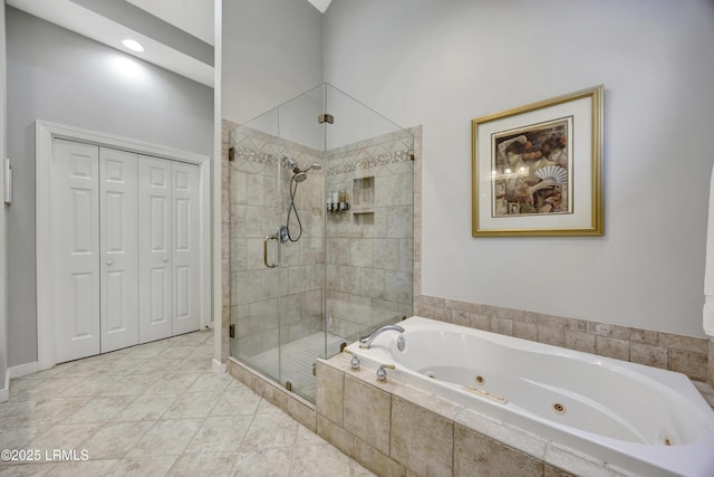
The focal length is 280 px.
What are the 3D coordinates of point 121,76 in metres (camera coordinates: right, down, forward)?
(-2.21, -1.52, 2.59)

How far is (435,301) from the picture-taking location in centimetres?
217

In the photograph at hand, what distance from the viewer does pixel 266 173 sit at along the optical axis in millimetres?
2236

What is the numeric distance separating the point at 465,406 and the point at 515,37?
2166mm

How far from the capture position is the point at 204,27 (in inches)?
105

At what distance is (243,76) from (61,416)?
269cm

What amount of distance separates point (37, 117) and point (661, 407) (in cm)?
428

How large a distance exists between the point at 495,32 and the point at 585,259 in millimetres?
1577

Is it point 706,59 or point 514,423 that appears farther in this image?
point 706,59

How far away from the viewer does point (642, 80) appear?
4.65 feet

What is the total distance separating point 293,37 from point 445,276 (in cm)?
271

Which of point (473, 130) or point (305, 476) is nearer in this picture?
point (305, 476)

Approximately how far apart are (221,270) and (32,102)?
1.95 m

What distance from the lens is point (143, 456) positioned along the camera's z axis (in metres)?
1.40

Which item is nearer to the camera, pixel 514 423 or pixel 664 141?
pixel 514 423

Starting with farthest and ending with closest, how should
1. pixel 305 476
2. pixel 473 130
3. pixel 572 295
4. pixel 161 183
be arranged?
pixel 161 183
pixel 473 130
pixel 572 295
pixel 305 476

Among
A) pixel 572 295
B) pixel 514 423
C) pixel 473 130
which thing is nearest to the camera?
pixel 514 423

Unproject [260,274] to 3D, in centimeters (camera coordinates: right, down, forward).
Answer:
(-79, 29, 226)

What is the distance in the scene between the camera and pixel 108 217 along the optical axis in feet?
8.41

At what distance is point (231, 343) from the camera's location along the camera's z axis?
2311 mm

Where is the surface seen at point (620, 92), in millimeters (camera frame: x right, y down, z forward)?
(1407, -779, 1471)

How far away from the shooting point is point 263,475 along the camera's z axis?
1295mm

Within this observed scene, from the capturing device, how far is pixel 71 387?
200cm
